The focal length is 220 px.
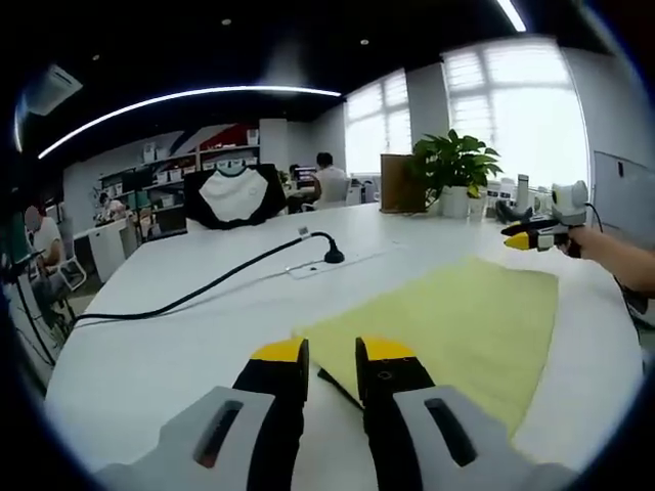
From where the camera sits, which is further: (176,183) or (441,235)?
(176,183)

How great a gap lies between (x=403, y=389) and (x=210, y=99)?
492.3 centimetres

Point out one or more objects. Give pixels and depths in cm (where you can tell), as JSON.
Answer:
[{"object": "wide white table", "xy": [154, 338]}, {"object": "pale yellow cloth garment", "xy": [450, 322], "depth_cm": 20.1}]

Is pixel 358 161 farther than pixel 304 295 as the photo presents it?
Yes

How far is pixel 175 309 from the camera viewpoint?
9.37 inches

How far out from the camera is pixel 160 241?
0.62 meters

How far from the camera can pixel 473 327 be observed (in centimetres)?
18.3

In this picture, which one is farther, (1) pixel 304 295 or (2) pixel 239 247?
(2) pixel 239 247

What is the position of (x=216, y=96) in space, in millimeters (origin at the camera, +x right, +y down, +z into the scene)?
(-2342, -2894, 3041)

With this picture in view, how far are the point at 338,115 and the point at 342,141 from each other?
0.63 meters

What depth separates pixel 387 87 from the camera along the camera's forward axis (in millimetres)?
2748

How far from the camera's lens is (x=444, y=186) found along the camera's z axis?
76.5 cm

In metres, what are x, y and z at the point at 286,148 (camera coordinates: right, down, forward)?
(-1.162, -2.240, 4.690)

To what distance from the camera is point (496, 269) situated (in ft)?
1.01

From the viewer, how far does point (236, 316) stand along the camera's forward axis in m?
0.24

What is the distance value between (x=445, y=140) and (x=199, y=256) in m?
0.94

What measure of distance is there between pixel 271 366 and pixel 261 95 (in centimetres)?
487.3

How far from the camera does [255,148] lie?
4344mm
